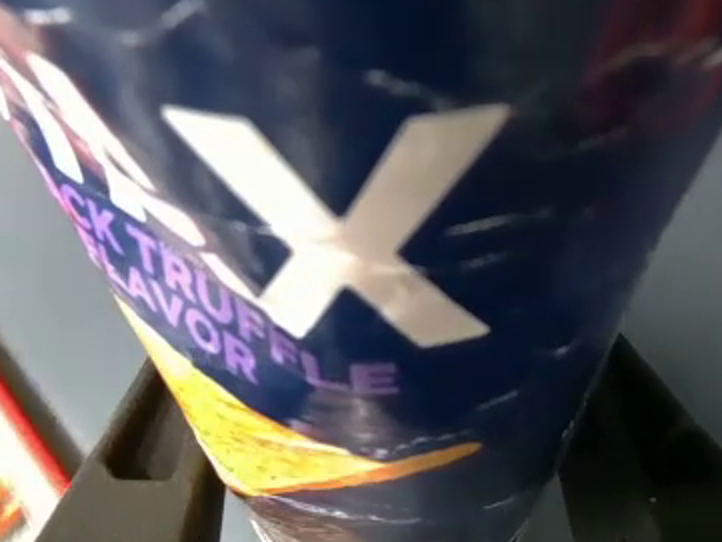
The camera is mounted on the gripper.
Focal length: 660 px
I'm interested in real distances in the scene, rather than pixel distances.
[request] How far from the spot at pixel (9, 173) is the spot at pixel (51, 441)? A rough figure will do.
[reply] around 118 millimeters
[request] how far away is the spot at pixel (101, 327) from the camera in this shot
A rough figure will do.
[reply] around 228 millimeters
[request] the depth at the spot at pixel (55, 339)? A rough figure will do.
[reply] around 229 millimeters
[request] Quick one: the spot at pixel (27, 343) nearer the lens than the spot at pixel (9, 173)? (Y/N)
[reply] Y
[request] Distance of the spot at pixel (51, 441) from the lens? A rough figure will do.
[reply] around 217 millimeters
[request] In this picture, how far from the camera is the spot at pixel (1, 377)? A rough figure will do.
[reply] around 231 millimeters
[request] Checking: how far is the spot at pixel (11, 307) from my camera right now? A rough figure will do.
[reply] around 237 millimeters
